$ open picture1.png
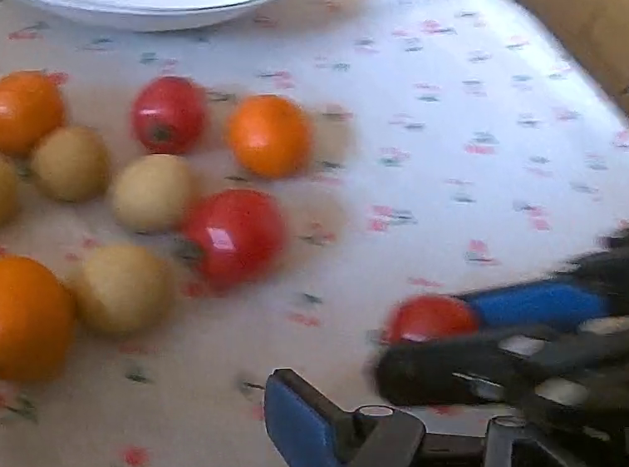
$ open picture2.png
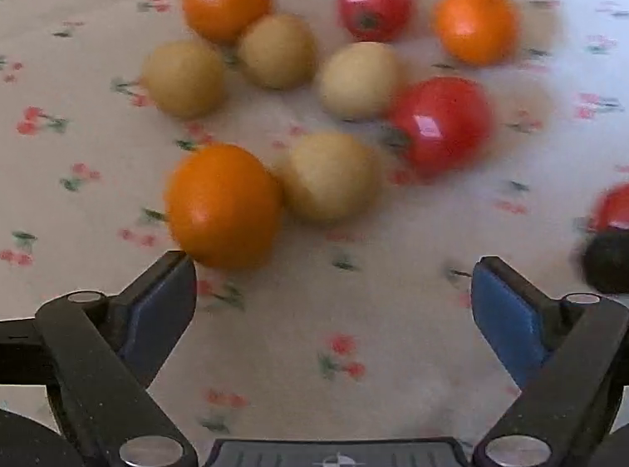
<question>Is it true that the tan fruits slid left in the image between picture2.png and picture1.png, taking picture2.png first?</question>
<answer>Yes.</answer>
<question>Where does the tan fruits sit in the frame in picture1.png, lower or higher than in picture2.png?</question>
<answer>Lower.</answer>
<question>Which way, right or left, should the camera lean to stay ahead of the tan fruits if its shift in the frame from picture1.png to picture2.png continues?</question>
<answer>Right.</answer>
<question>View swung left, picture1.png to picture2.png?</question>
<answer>Yes.</answer>
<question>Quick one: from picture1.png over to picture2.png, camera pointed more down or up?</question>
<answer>Down.</answer>
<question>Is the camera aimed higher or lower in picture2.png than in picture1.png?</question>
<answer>Lower.</answer>
